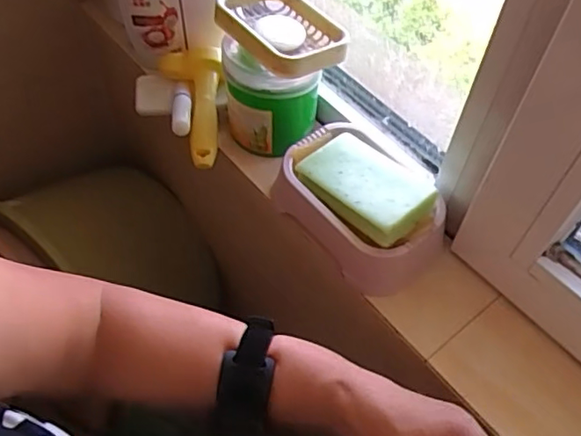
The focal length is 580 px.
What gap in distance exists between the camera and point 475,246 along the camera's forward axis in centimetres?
49.6

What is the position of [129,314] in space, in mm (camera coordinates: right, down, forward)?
(-111, 66, 402)

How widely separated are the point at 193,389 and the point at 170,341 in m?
0.037

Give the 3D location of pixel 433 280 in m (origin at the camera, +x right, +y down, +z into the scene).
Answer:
(0.126, 0.055, 0.514)

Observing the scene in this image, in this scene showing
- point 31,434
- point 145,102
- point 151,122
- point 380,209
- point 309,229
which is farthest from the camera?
point 151,122

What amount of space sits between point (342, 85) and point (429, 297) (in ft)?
0.779

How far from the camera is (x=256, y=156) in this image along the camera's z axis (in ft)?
1.955

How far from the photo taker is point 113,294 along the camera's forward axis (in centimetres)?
41.0

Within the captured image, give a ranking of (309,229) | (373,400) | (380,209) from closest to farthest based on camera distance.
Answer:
(373,400) < (380,209) < (309,229)

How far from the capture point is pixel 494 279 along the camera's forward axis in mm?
498

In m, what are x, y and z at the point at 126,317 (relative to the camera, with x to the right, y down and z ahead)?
(-0.112, 0.068, 0.399)

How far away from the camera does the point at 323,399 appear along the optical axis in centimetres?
39.2

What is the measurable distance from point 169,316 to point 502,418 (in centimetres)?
27.2

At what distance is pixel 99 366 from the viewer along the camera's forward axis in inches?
14.92

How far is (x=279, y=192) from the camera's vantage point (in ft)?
1.781

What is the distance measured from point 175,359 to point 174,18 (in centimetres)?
38.2

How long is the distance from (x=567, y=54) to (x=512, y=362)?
0.810 ft

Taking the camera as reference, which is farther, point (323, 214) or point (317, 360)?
point (323, 214)

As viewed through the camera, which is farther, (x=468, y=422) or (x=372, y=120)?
(x=372, y=120)

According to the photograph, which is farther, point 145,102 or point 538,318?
point 145,102

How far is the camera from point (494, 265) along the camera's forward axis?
0.489m

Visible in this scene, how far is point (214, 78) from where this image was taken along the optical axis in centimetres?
60.6

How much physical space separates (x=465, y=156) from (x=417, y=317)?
0.143 meters
